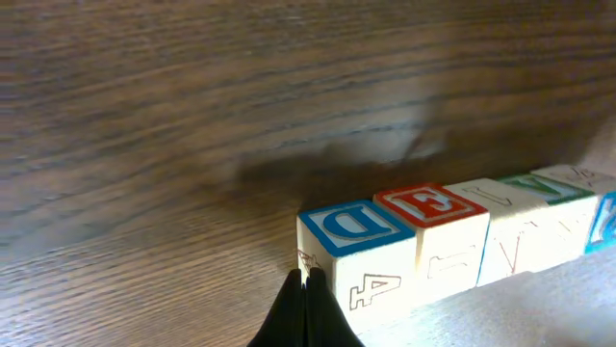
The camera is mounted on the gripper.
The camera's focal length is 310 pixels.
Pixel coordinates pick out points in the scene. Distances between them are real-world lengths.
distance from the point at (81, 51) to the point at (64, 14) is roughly 0.8cm
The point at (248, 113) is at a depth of 9.5cm.
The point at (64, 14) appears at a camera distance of 7.2cm.
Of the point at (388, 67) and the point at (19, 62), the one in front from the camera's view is the point at (19, 62).
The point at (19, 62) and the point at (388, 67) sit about 10.3cm from each other.
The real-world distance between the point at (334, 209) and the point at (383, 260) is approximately 2.7cm.
